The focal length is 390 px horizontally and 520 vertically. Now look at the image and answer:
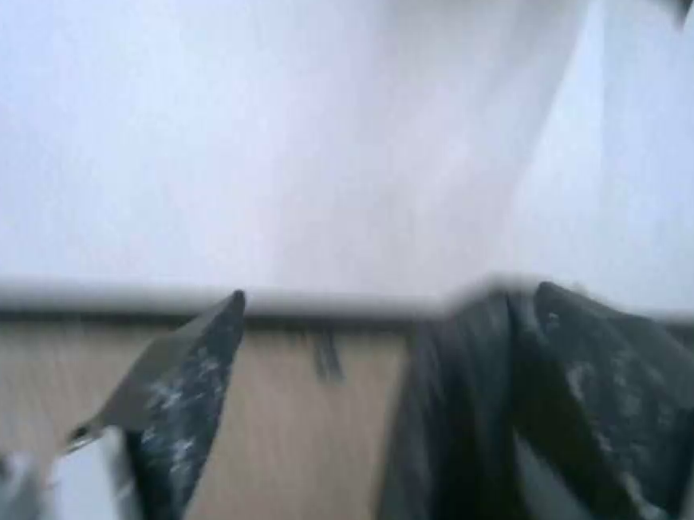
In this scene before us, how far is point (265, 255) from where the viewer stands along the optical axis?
1.675 feet

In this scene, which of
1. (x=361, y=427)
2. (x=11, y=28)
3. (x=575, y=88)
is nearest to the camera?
(x=11, y=28)

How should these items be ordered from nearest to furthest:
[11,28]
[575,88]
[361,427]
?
[11,28] → [575,88] → [361,427]

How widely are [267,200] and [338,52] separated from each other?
156mm

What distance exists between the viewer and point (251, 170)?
45.1 centimetres

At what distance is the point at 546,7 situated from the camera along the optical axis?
0.387 meters

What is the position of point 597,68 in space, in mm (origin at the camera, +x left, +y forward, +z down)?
(-280, 425, -160)

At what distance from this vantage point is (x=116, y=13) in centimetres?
36.2

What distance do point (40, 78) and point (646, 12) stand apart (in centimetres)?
61.5

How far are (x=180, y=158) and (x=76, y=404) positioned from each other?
28.0 centimetres

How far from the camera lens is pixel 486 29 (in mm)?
392

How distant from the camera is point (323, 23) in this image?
38.0 cm

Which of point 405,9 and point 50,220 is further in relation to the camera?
point 50,220

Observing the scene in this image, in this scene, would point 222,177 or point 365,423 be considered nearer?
point 222,177

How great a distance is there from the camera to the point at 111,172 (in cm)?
43.8

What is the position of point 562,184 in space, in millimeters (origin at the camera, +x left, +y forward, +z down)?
(-282, 498, -74)

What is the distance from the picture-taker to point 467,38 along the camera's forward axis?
1.300 ft

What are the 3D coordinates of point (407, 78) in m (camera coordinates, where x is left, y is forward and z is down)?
(-0.064, 0.412, -0.144)

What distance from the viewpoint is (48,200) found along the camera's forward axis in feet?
1.468

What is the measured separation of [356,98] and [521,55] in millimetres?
179

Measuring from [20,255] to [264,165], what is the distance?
1.017ft

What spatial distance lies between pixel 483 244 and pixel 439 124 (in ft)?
0.528

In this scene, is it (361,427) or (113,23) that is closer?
(113,23)
